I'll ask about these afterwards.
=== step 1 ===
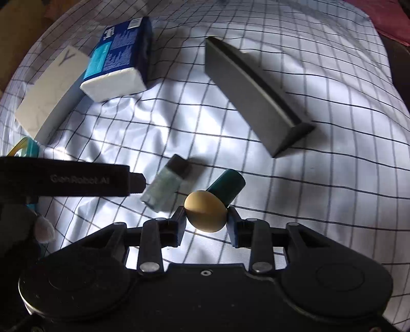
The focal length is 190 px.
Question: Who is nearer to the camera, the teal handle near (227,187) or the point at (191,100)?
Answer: the teal handle near (227,187)

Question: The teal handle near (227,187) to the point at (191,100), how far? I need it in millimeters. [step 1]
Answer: around 161 millimetres

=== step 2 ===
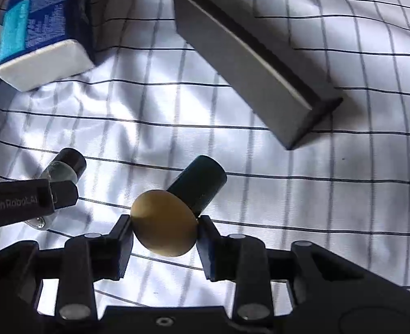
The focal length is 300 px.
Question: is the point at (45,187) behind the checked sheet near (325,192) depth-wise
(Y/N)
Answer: N

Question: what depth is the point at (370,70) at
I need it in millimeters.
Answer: around 236 millimetres

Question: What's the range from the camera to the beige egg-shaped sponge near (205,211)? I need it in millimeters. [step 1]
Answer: around 124 millimetres

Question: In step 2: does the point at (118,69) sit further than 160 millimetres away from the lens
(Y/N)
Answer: Y

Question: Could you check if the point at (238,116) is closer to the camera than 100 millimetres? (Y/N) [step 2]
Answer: N

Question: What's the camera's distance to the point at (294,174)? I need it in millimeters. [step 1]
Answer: around 195 millimetres

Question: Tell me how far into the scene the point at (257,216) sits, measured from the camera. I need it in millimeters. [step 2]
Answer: around 232 millimetres

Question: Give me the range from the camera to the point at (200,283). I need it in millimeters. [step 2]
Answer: around 224 millimetres

